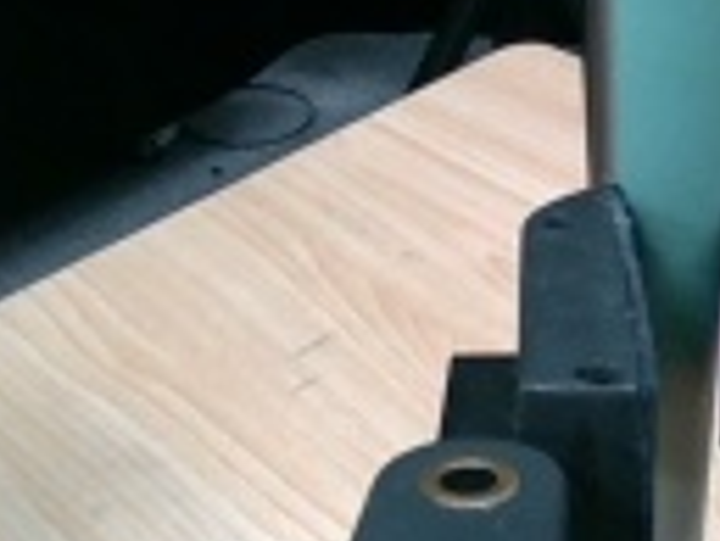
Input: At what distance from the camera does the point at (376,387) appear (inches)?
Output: 21.5
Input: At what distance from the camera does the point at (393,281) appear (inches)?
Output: 23.8
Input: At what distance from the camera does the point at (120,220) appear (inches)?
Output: 71.2
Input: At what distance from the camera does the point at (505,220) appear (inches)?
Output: 24.8
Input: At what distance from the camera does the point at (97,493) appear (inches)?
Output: 20.6
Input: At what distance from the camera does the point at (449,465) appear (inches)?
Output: 2.8
